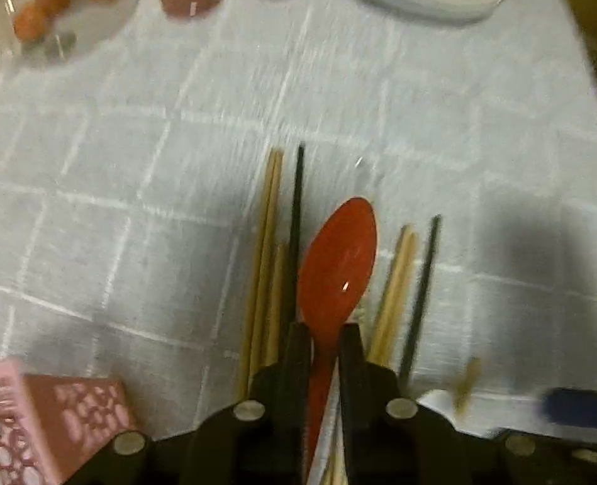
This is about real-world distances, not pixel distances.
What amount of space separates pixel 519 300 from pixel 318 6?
28.8 centimetres

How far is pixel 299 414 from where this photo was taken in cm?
7.9

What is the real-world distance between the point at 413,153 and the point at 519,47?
0.190 metres

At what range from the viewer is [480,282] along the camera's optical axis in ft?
0.718

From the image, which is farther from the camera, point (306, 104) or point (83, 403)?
point (306, 104)

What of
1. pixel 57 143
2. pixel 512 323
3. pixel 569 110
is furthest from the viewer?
pixel 569 110

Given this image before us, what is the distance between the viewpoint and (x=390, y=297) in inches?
8.32

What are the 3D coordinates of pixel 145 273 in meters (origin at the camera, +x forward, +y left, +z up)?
(0.216, 0.091, -0.019)

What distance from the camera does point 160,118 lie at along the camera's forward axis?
25.2cm

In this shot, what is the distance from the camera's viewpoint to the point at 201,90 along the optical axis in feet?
0.857

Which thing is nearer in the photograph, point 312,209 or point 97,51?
point 312,209

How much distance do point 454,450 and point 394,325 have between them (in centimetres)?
14.7

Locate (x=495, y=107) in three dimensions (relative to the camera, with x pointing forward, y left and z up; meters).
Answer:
(0.265, -0.155, 0.107)

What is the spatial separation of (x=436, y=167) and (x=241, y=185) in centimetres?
12.9

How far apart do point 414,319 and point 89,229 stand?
208mm

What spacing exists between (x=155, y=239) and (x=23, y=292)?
0.104 metres

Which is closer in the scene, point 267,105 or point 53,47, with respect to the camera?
point 267,105

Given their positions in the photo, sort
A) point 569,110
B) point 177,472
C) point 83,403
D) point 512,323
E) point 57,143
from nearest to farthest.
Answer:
point 177,472 < point 83,403 < point 512,323 < point 57,143 < point 569,110

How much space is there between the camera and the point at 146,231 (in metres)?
0.225

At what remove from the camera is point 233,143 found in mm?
246

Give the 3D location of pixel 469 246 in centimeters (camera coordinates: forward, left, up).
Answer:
(22.7, -10.7, -0.3)

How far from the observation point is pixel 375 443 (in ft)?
0.233

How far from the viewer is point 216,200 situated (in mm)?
232
